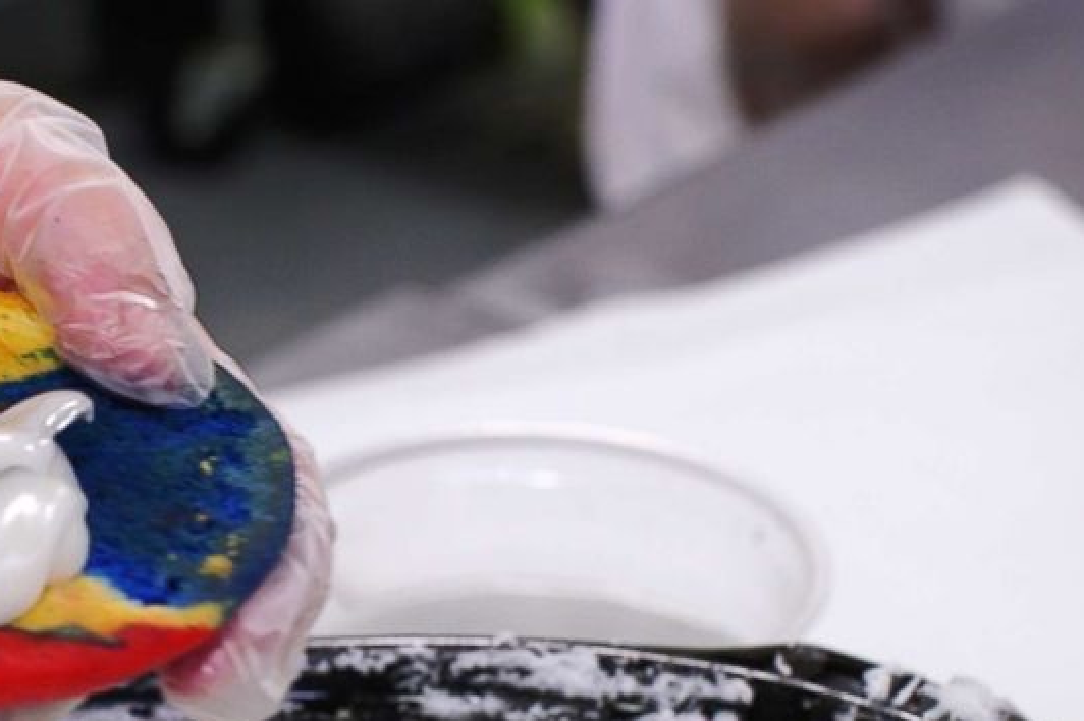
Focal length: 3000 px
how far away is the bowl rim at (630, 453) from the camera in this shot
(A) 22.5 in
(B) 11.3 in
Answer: A
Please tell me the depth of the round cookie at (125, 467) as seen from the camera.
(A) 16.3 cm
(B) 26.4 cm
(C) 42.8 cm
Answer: C
